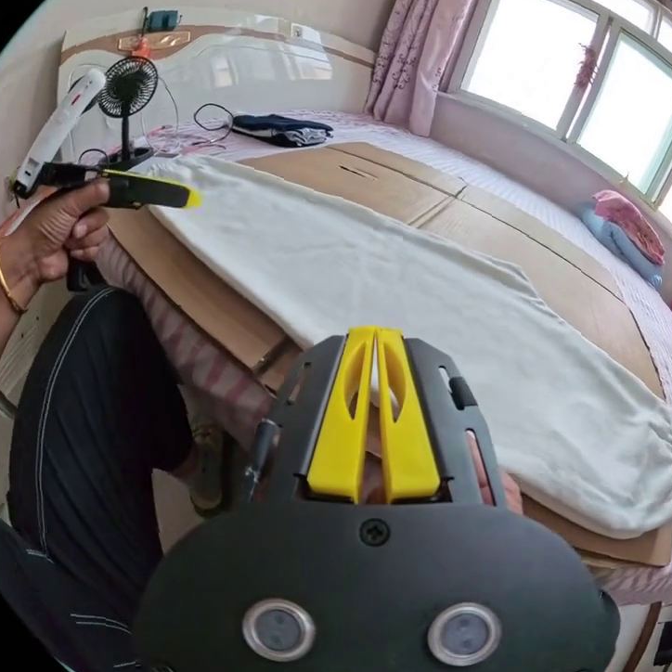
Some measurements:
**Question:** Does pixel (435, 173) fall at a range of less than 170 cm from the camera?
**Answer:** Yes

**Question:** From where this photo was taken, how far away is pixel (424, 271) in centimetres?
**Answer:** About 46.9 cm

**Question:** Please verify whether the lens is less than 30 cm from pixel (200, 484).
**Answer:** No

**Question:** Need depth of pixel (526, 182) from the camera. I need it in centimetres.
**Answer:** About 198.0 cm

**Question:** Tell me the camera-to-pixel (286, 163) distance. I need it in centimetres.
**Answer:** About 83.9 cm

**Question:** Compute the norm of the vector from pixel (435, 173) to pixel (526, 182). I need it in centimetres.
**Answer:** About 188.8 cm

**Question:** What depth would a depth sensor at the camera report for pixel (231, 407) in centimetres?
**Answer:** About 34.6 cm

